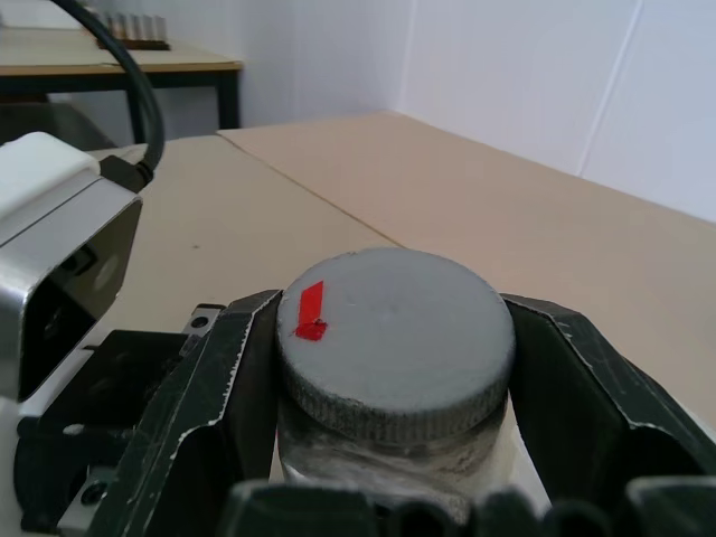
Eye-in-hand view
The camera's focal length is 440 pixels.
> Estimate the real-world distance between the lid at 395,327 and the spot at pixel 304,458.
29 millimeters
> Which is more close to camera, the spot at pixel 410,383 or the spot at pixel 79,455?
the spot at pixel 410,383
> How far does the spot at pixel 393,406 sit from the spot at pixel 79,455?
89 millimeters
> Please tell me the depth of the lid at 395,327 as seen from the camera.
83 millimeters
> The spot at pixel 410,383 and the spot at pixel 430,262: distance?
33 millimeters
